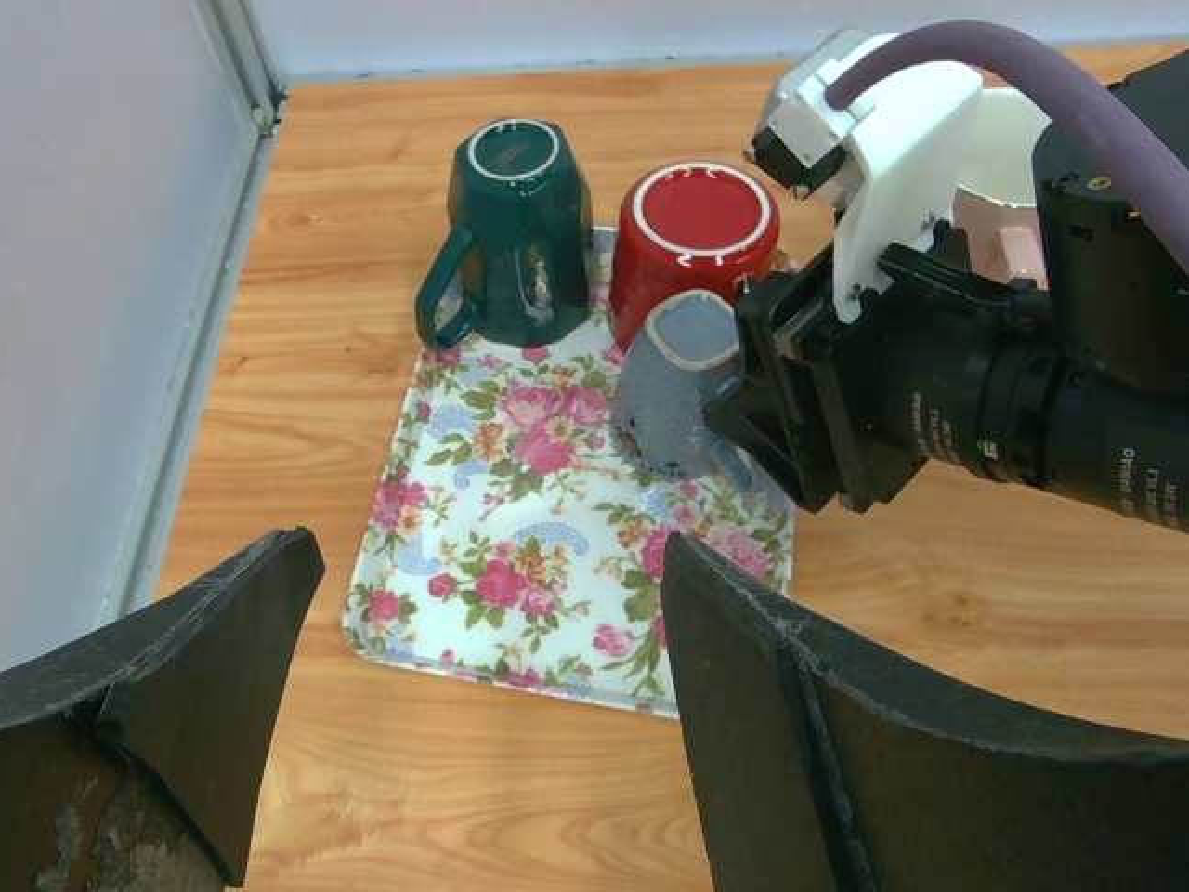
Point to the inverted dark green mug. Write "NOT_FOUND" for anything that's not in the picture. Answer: (x=521, y=214)
